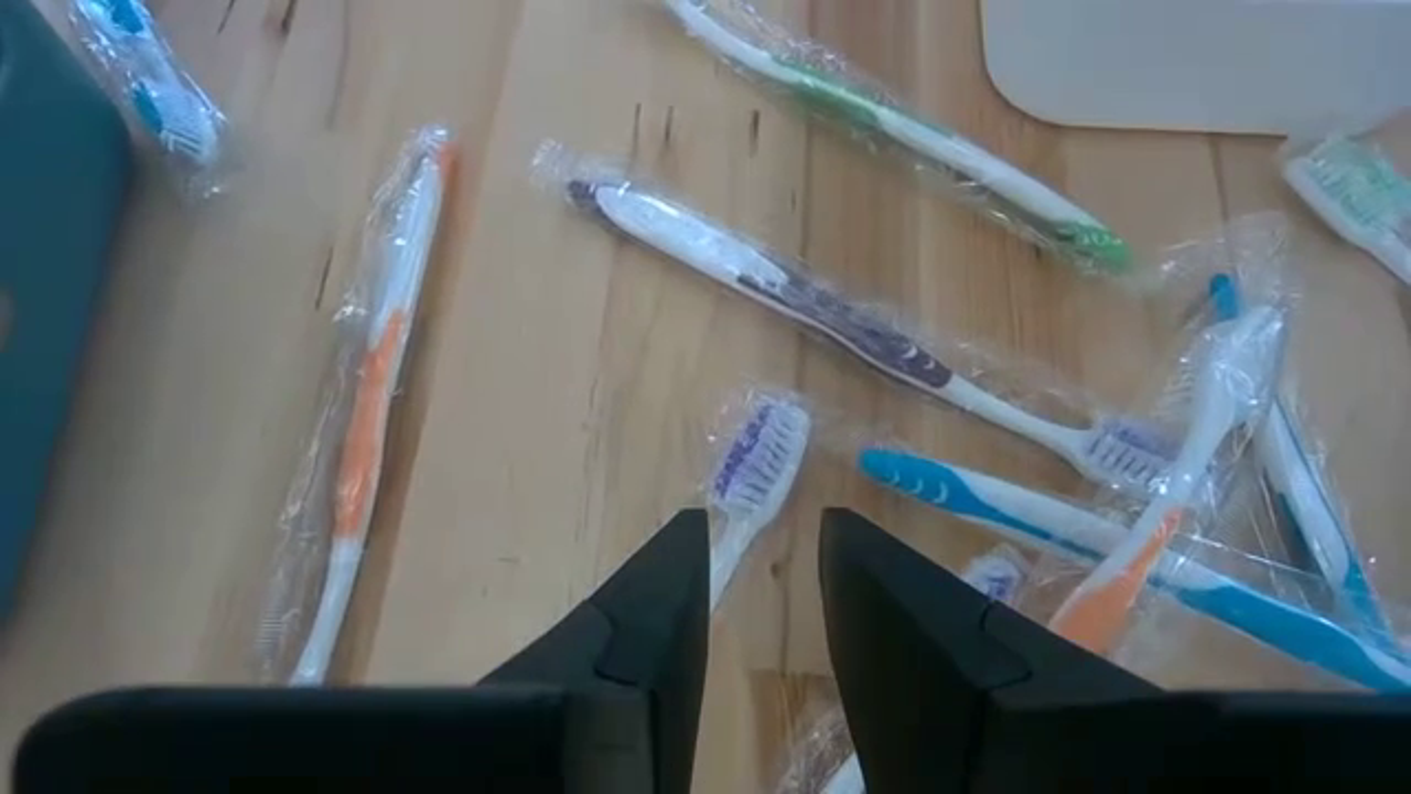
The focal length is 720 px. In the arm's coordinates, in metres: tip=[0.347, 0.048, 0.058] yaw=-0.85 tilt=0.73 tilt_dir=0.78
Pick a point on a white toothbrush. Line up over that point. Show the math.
White toothbrush: at (1114, 451)
Going straight down, the gripper lands at: (770, 586)
Error right in the picture ≈ 0.088 m
Error up in the picture ≈ 0.032 m
Picture right, in the arm's axes = (cos(yaw), sin(yaw)) = (cos(-0.85), sin(-0.85)) = (0.660, -0.751)
Picture up, in the arm's axes = (-sin(yaw), cos(yaw)) = (0.751, 0.660)
Move = error right * picture right + error up * picture up = 0.088 * (0.660, -0.751) + 0.032 * (0.751, 0.660) = (0.082, -0.045) m
Goal = tip + move = (0.347, 0.048) + (0.082, -0.045) = (0.429, 0.003) m
Length of the move = sqrt(0.082^2 + (-0.045)^2) = 0.094 m
Lined up before moving (within 0.02 m)? 0.094 >= 0.02, so no
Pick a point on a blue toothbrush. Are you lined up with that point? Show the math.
Blue toothbrush: at (1041, 521)
Going straight down, the gripper lands at: (770, 586)
Error right in the picture ≈ 0.064 m
Error up in the picture ≈ 0.013 m
Picture right, in the arm's axes = (cos(yaw), sin(yaw)) = (cos(-0.85), sin(-0.85)) = (0.660, -0.751)
Picture up, in the arm's axes = (-sin(yaw), cos(yaw)) = (0.751, 0.660)
Move = error right * picture right + error up * picture up = 0.064 * (0.660, -0.751) + 0.013 * (0.751, 0.660) = (0.052, -0.039) m
Goal = tip + move = (0.347, 0.048) + (0.052, -0.039) = (0.399, 0.009) m
Length of the move = sqrt(0.052^2 + (-0.039)^2) = 0.065 m
Lined up (within 0.02 m)? 0.065 >= 0.02, so no
